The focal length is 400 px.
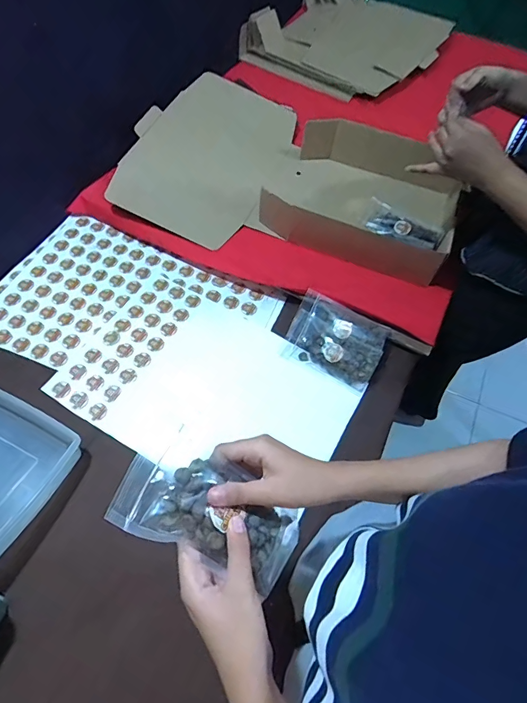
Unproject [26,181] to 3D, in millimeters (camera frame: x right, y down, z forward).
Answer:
(-471, -339, 805)

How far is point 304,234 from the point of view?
2.702ft

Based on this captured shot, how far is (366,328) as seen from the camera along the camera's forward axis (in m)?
0.74

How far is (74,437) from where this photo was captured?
617mm

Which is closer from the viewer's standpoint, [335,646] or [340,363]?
[335,646]

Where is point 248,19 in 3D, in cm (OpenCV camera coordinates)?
(-4.2, -93.6, 114.3)

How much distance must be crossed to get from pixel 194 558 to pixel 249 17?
4.509 feet

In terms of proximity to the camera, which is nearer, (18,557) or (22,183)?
(18,557)

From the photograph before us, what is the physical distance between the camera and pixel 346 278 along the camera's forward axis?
2.754 feet

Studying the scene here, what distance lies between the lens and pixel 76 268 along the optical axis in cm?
82.7

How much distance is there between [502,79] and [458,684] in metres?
0.92

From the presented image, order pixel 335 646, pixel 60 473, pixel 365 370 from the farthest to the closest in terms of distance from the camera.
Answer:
pixel 365 370 → pixel 60 473 → pixel 335 646

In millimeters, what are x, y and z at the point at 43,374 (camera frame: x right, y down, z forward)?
(-380, 39, 699)

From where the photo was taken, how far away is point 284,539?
372 mm

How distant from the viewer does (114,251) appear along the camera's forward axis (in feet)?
2.78

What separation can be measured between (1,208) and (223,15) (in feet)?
2.70

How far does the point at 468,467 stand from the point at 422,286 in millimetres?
510

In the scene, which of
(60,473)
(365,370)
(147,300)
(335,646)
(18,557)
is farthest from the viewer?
(147,300)

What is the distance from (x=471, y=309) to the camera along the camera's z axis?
803 mm

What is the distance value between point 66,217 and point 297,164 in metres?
0.54

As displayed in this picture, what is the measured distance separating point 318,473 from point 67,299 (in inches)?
25.04

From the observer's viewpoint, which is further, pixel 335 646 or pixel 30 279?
pixel 30 279

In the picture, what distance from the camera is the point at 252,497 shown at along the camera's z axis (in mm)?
349
